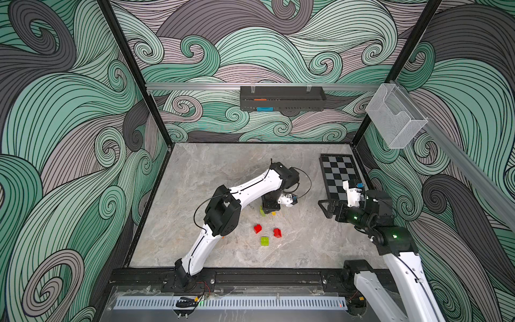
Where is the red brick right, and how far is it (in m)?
(277, 233), 0.842 m
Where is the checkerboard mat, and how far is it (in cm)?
(337, 169), 106.0 cm
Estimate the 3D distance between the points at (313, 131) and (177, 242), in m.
0.96
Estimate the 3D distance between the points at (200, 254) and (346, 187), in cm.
52.2
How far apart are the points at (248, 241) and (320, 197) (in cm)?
42.1
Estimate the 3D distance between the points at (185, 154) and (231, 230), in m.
0.73
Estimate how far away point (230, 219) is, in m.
0.53
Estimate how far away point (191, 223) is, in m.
0.90
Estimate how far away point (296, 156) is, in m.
1.17
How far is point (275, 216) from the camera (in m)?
0.93
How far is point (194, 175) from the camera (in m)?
1.08
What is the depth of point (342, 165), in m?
1.08
